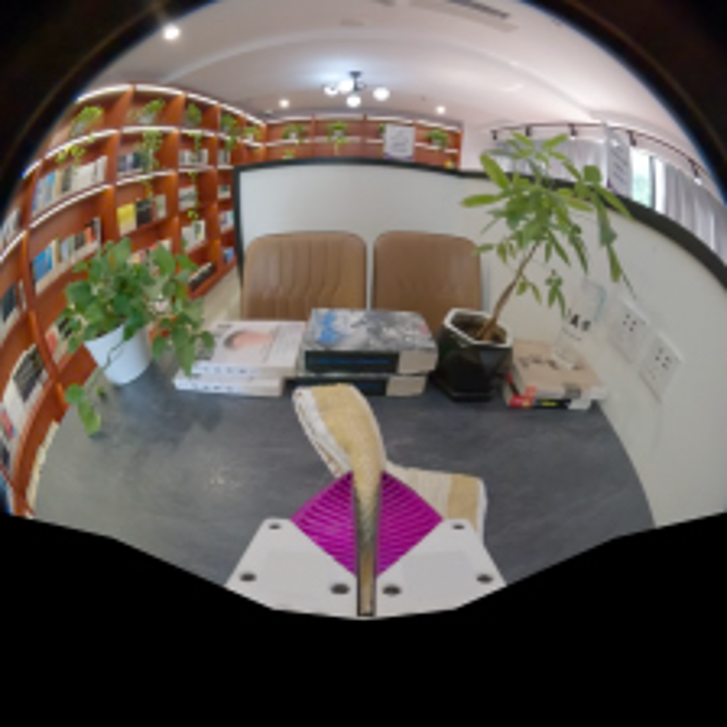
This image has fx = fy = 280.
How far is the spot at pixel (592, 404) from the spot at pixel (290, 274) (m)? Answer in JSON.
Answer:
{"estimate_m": 0.920}
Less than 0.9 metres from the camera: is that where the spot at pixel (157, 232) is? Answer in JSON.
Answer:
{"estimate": false}
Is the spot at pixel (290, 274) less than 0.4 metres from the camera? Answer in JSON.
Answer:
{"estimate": false}
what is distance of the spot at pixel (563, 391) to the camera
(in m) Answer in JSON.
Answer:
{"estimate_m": 0.419}
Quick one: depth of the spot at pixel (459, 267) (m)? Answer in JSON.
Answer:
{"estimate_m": 0.952}
